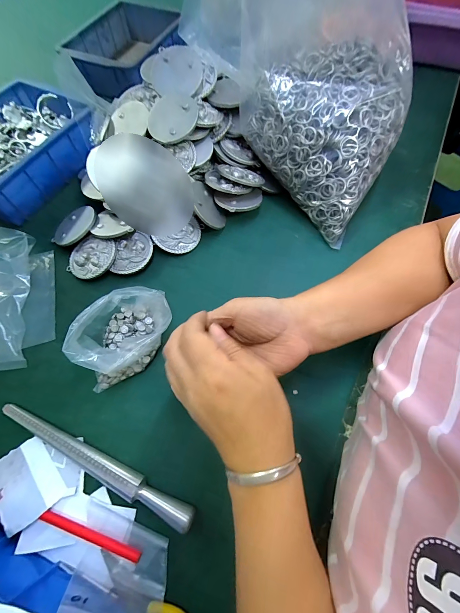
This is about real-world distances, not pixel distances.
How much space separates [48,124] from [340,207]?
50.7 cm

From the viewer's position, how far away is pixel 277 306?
234 millimetres

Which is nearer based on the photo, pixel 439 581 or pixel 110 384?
pixel 439 581

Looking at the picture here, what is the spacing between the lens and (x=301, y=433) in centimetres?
29.2

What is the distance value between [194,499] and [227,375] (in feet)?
0.570

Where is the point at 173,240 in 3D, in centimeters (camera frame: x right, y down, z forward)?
(-8.4, -9.9, 39.1)

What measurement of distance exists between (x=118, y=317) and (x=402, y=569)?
0.330 metres

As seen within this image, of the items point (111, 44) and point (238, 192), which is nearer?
point (238, 192)

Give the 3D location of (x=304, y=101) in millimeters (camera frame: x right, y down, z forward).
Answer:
(95, -261, 336)

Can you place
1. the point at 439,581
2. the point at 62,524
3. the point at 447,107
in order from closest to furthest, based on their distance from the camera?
the point at 439,581
the point at 62,524
the point at 447,107

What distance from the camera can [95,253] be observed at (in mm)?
377

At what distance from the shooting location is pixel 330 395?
12.12 inches

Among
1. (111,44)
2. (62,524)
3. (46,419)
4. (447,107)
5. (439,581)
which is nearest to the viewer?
(439,581)

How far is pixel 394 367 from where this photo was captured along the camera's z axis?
223 millimetres

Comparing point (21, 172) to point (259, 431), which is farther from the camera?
point (21, 172)

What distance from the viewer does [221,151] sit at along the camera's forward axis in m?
0.411

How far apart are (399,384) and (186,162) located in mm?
375

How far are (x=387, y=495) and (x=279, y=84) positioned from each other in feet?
1.458

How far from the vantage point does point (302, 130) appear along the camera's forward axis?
13.43 inches

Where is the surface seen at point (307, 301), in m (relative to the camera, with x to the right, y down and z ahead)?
(0.071, -0.005, 0.241)

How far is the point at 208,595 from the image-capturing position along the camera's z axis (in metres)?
0.237

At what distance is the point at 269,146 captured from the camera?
0.377 meters

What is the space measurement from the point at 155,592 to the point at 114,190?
1.508 feet
